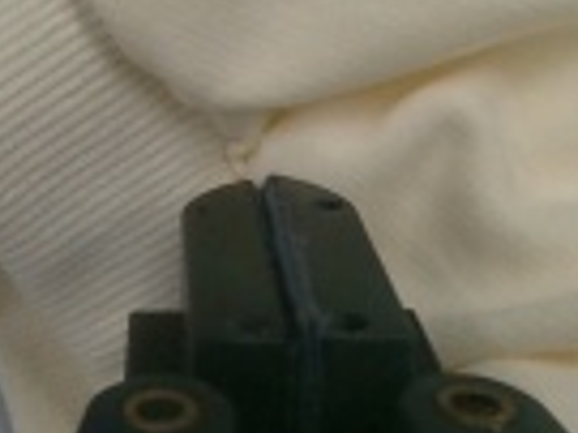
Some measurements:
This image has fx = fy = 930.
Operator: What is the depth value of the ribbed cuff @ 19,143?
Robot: About 10.5 cm from the camera.
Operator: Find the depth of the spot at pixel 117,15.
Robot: About 10.0 cm from the camera.
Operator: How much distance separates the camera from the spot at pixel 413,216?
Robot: It's 12.8 cm away.
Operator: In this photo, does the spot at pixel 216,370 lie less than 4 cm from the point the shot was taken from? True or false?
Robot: False.
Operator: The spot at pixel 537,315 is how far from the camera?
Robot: Roughly 12.4 cm from the viewpoint.
